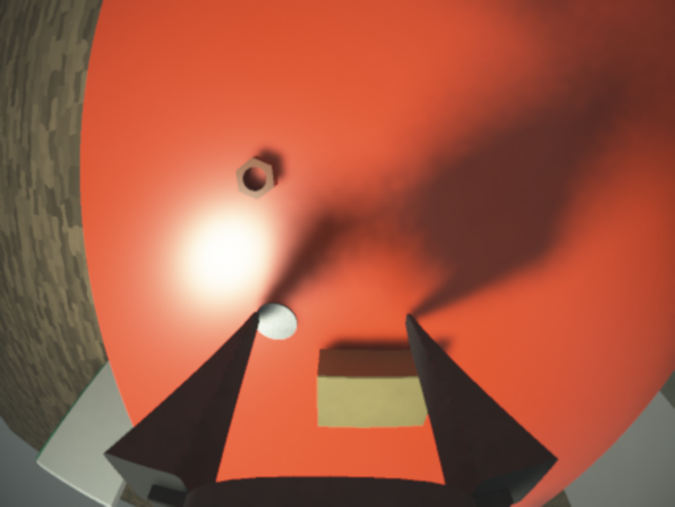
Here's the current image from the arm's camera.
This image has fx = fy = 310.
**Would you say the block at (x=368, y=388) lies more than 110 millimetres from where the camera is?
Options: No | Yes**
Yes

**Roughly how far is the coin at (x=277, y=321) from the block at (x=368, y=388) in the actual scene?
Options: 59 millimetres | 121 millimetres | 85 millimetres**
59 millimetres

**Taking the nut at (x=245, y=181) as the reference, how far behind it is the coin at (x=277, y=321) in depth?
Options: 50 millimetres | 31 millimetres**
31 millimetres

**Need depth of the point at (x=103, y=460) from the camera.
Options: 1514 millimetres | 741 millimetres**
741 millimetres

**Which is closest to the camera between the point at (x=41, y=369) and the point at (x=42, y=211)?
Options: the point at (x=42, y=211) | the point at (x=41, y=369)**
the point at (x=42, y=211)

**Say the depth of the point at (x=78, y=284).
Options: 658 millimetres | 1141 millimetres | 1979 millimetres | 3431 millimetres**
1141 millimetres

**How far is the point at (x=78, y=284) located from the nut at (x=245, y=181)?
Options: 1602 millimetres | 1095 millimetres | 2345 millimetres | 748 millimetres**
1602 millimetres

